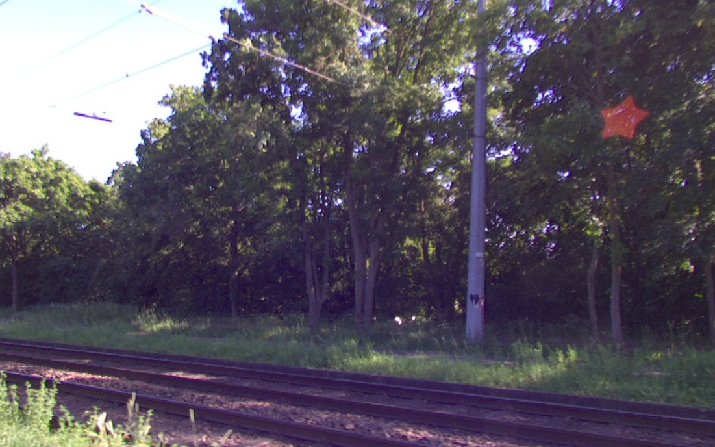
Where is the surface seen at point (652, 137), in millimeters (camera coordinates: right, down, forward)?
(8278, -2308, 19549)

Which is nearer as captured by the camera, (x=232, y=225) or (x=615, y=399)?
(x=615, y=399)

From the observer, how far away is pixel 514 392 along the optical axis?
9.27 metres

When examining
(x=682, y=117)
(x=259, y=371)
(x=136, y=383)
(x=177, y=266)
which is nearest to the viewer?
(x=136, y=383)

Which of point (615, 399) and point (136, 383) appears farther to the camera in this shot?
point (136, 383)

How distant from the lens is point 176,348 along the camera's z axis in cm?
1457

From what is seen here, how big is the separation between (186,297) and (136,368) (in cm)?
2429

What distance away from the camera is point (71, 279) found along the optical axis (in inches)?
1734

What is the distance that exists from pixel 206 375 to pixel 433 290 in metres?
18.1

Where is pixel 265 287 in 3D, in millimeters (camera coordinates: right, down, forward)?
(-4934, 3305, 34189)

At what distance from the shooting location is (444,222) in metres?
28.5

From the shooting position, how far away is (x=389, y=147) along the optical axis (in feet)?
71.5

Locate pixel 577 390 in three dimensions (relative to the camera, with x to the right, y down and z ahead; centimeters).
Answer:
(304, 227, 921)

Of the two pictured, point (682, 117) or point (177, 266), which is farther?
point (177, 266)

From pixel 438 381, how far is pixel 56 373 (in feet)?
24.8

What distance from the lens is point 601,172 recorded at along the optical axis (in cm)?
1638

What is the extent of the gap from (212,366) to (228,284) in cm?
1979

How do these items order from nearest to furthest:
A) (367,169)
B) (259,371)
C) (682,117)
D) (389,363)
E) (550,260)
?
(389,363), (259,371), (682,117), (367,169), (550,260)

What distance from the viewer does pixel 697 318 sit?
72.1 feet

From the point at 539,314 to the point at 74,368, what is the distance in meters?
16.7

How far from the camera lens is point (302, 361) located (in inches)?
472

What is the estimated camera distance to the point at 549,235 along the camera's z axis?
25242 mm

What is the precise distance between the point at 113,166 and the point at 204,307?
674 inches
